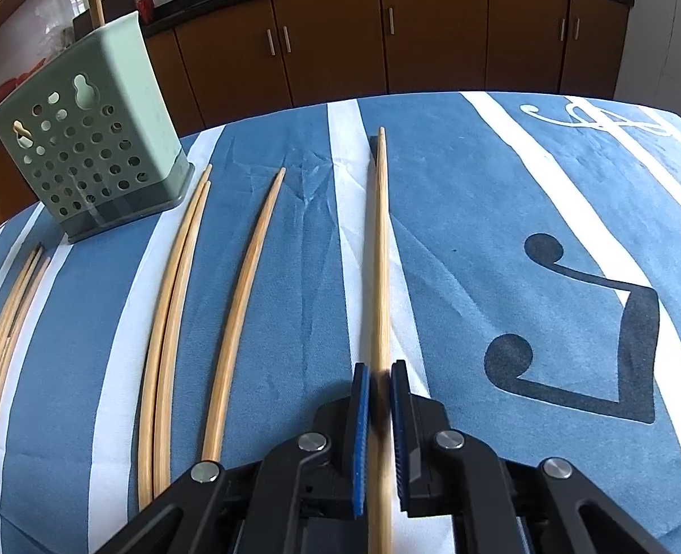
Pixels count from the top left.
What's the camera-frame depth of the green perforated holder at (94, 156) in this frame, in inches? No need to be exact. 7 inches
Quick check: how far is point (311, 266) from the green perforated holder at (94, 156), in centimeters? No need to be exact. 18 centimeters
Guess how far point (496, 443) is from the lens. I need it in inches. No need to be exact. 4 inches
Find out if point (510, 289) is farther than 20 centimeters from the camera No
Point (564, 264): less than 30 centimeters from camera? Yes
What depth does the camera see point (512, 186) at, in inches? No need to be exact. 8 inches
